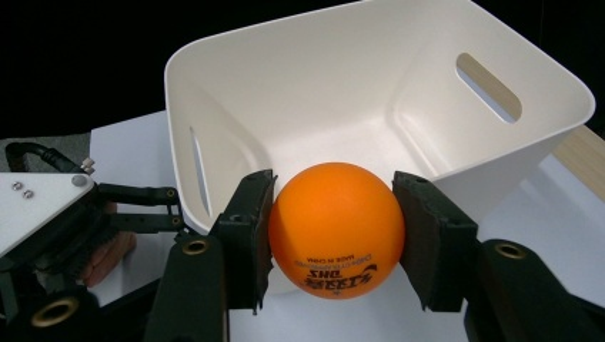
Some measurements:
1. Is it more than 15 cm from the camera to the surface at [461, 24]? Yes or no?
Yes.
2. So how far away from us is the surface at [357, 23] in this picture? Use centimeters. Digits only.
28.0
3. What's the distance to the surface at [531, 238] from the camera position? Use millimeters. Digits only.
293
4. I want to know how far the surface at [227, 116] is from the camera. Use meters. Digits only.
0.307
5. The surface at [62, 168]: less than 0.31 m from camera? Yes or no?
Yes.
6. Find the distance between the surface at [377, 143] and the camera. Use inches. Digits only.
14.4
